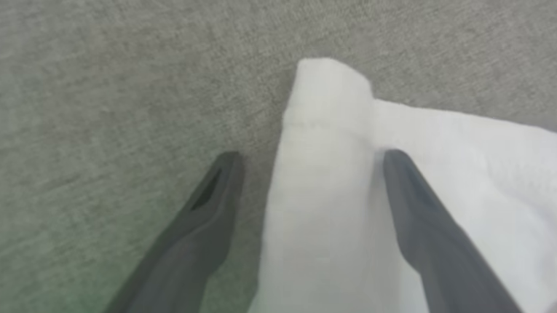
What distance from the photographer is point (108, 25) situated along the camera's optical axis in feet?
0.346

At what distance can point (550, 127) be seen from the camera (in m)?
0.119

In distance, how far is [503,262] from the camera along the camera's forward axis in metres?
0.111

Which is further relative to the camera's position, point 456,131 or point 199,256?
point 456,131

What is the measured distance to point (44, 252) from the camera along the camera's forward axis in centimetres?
9.8

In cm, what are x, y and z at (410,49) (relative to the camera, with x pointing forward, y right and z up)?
(11.4, 4.4, 3.6)

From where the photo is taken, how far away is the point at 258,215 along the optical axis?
10.4 centimetres

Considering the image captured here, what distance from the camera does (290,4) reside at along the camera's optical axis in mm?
111

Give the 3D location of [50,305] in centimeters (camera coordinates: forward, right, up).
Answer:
(9.7, -5.6, -3.7)

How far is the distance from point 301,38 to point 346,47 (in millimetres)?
15

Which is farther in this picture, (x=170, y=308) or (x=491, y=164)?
(x=491, y=164)

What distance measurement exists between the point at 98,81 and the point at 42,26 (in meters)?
0.022

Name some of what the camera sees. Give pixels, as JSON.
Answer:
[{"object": "white sleeve", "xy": [320, 249]}]

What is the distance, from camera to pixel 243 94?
0.349 feet

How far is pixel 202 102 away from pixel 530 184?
4.48 inches

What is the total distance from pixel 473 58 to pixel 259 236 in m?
0.094

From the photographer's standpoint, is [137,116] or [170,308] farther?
[137,116]

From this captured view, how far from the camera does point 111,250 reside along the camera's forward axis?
99mm
